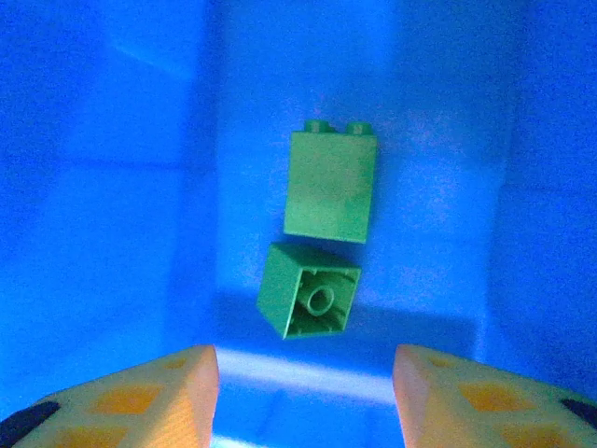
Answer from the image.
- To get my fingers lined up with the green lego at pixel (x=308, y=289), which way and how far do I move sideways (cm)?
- right by 0.2 cm
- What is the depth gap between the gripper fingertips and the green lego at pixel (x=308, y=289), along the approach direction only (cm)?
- ~5.7 cm
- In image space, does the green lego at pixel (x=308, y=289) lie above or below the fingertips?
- above
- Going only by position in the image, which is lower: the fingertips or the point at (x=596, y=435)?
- the point at (x=596, y=435)
